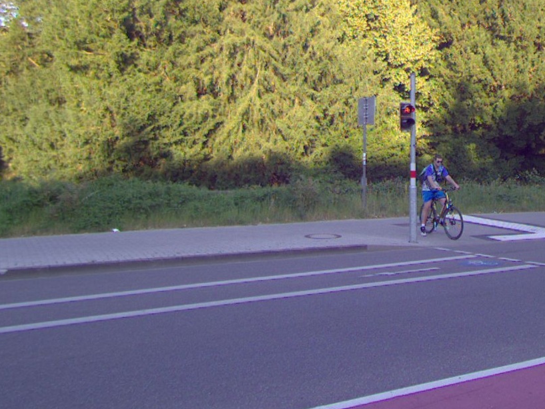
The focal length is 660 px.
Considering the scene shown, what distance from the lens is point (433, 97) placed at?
38279 millimetres

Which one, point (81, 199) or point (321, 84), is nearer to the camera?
point (81, 199)

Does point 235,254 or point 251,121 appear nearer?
point 235,254

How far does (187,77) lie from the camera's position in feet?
115

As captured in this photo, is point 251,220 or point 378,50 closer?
point 251,220

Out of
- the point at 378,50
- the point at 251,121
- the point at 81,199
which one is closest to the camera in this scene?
the point at 81,199

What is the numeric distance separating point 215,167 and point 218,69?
5.06 m

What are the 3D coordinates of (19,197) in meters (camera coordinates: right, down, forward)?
(-5.57, -0.21, 15.96)

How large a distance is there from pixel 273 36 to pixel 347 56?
467cm

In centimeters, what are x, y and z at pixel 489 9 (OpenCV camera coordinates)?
(1348, -1169, 3883)

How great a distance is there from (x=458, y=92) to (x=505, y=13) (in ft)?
18.5

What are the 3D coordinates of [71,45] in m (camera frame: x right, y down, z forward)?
(-9.75, -7.62, 33.93)

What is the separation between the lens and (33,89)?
40.5 meters

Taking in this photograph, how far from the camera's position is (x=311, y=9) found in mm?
33987

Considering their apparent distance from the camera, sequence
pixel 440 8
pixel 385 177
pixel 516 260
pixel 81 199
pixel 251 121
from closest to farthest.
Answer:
pixel 516 260 < pixel 81 199 < pixel 385 177 < pixel 251 121 < pixel 440 8

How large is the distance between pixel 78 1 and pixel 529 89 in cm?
2516

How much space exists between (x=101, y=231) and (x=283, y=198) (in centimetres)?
528

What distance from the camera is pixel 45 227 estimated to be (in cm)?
1544

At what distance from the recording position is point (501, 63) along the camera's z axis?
116 feet

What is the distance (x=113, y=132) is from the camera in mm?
35044

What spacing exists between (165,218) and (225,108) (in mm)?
20262

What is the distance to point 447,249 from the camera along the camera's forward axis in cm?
1182

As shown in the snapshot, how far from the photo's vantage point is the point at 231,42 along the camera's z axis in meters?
39.1
